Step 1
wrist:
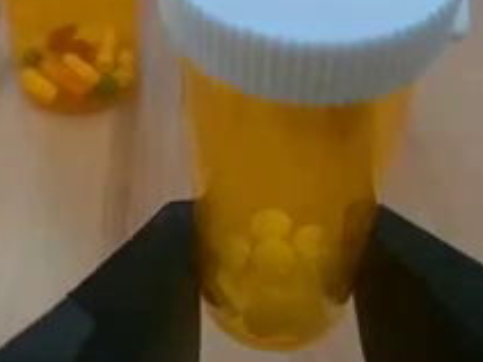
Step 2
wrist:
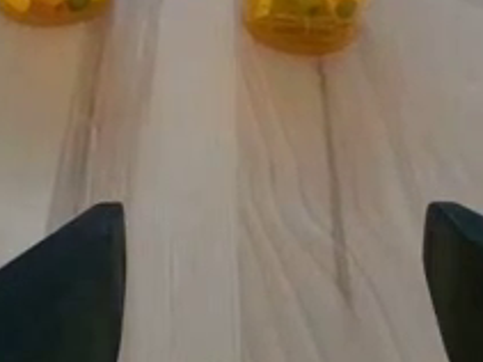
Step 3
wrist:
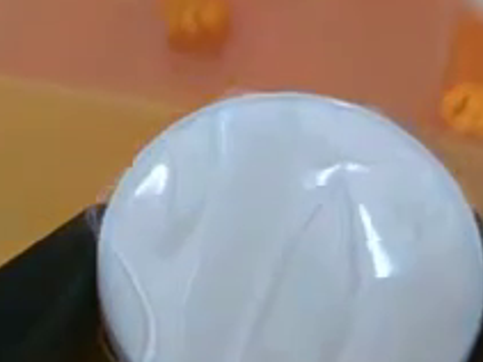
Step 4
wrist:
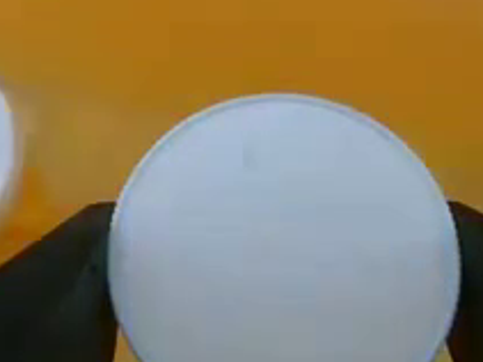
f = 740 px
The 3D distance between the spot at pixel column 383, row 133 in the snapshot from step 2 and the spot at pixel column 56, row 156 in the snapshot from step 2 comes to 8.9 cm.
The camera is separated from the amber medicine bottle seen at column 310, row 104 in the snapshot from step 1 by 5.8 cm.
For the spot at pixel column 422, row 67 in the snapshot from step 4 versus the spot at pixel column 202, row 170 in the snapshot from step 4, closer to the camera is the spot at pixel column 202, row 170 in the snapshot from step 4.
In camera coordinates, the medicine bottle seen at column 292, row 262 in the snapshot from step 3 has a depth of 8.7 cm.
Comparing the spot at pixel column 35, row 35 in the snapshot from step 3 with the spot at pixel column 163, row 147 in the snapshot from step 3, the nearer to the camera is the spot at pixel column 163, row 147 in the snapshot from step 3.
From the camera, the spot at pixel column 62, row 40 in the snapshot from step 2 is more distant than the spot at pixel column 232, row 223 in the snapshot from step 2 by 3.8 cm.
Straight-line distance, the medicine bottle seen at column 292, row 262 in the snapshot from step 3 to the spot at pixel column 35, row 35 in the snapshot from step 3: 19.2 cm.
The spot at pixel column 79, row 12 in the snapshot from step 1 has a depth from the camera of 19.7 cm.
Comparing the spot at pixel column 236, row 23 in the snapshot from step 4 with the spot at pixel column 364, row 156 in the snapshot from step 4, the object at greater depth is the spot at pixel column 236, row 23 in the snapshot from step 4.
